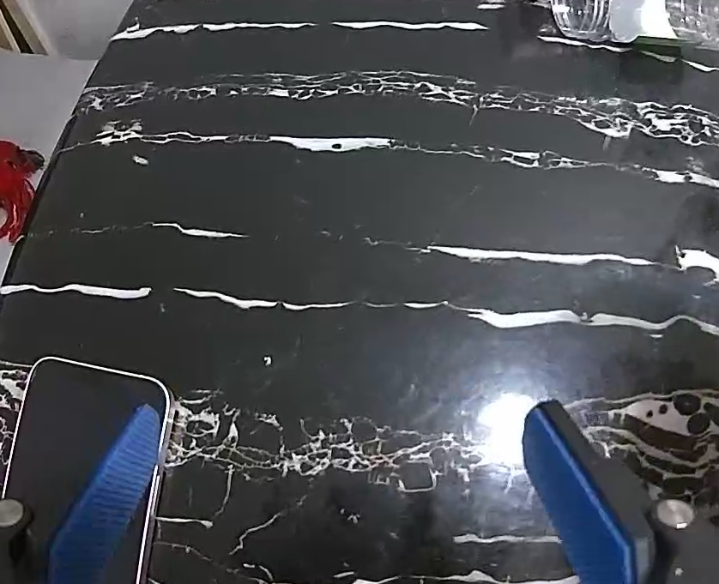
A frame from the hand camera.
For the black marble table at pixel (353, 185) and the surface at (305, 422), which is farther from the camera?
The black marble table at pixel (353, 185)
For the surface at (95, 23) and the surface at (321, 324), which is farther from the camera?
The surface at (95, 23)
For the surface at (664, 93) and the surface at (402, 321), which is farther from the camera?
The surface at (664, 93)
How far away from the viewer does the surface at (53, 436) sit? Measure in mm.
190mm
